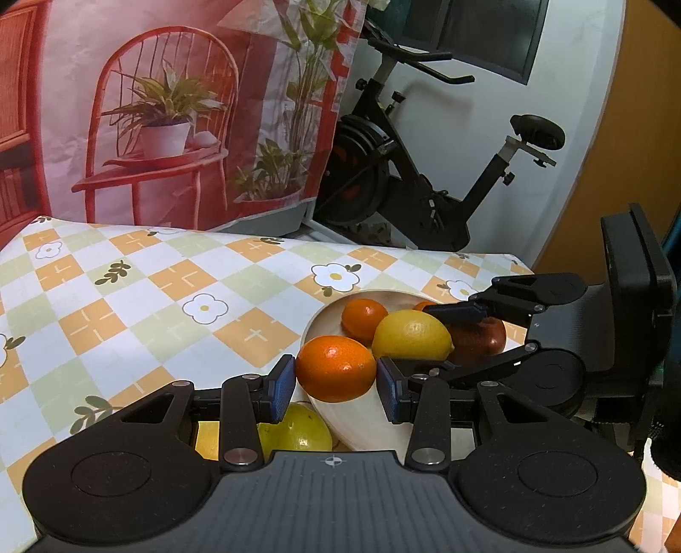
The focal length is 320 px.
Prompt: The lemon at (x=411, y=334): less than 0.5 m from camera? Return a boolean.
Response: True

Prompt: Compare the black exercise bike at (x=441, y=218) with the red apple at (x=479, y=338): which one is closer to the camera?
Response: The red apple

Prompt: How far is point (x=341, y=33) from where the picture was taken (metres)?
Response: 0.859 m

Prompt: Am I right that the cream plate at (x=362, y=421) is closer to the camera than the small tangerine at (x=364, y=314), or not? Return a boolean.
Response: True

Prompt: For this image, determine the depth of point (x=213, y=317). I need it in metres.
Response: 0.275 m

